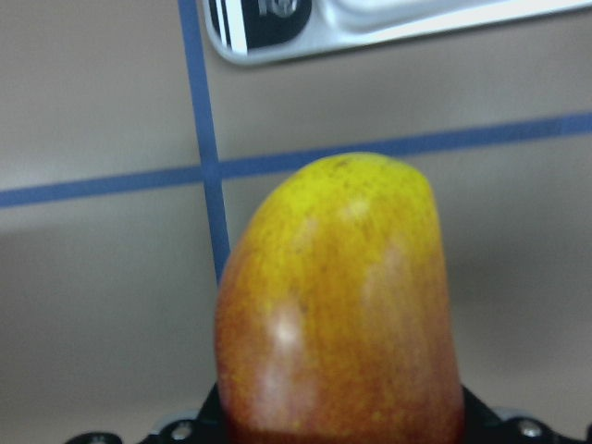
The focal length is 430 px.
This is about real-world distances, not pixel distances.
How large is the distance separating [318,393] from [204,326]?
149 millimetres

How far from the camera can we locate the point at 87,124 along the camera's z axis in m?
0.236

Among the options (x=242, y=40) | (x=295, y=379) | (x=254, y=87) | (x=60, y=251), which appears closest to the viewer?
(x=295, y=379)

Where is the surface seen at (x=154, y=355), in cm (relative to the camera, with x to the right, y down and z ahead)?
(-8.3, 7.5, 24.5)

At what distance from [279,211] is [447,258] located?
0.424 ft

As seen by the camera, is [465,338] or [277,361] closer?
[277,361]

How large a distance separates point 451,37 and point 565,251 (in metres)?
0.120

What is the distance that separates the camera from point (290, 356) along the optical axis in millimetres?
106

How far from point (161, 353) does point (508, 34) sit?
24.7 centimetres

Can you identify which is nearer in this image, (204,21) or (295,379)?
(295,379)

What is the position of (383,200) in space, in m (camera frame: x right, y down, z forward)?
(0.024, -0.007, 0.122)

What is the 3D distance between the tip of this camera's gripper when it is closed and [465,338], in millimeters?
98

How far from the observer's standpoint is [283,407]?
0.105 meters

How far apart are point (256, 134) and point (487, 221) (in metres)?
0.126

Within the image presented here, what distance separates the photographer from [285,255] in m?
0.114

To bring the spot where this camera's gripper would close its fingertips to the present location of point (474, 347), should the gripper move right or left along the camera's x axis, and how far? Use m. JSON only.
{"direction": "right", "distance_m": 0.079}

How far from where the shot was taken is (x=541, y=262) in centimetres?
21.6

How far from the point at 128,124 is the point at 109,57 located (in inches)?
1.44

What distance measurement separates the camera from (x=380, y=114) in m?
0.217

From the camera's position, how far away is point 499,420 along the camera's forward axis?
10.7 cm

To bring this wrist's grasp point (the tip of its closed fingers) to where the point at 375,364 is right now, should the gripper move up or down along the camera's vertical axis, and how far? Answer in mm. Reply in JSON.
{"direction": "up", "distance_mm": 23}

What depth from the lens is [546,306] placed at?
0.218 metres

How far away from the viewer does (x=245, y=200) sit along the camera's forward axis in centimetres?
23.1

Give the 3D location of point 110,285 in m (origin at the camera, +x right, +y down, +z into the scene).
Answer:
(-0.107, 0.035, 0.244)

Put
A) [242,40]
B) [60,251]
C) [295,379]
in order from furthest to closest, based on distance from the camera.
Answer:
[60,251] → [242,40] → [295,379]

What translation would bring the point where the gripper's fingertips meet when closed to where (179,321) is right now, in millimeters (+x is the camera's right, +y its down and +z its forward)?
(-79, -2, 81)

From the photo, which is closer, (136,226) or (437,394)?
(437,394)
